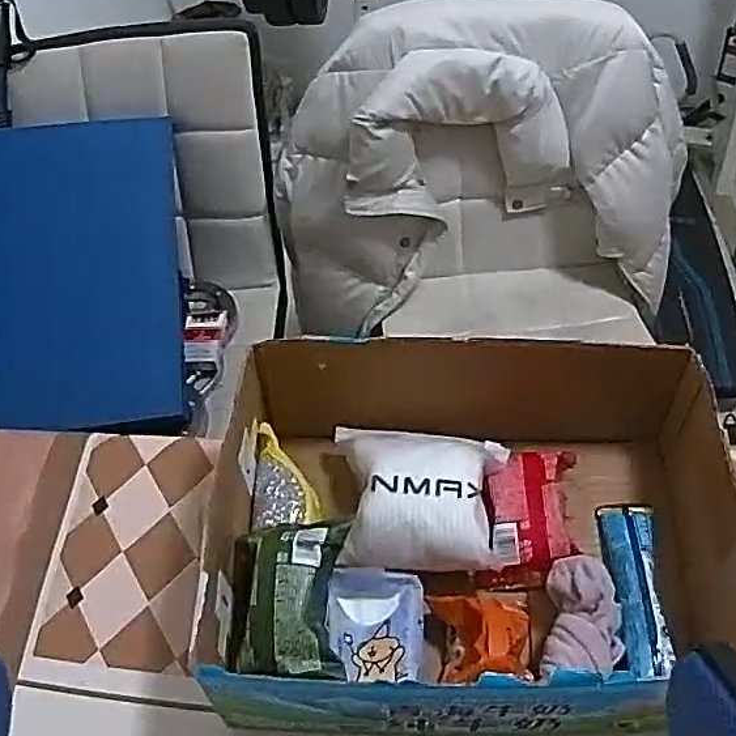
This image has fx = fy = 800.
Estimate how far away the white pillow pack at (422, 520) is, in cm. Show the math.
True size ≈ 9.5 cm
Endpoints: (422, 434), (422, 570)
Size in the image = 570 - 434 = 136 px
Distance = focal length * true size / size in the image = 800 * 9.5 / 136 = 55.9 cm
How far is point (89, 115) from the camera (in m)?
1.018
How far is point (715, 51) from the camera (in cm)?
182.8
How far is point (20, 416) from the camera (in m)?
0.995
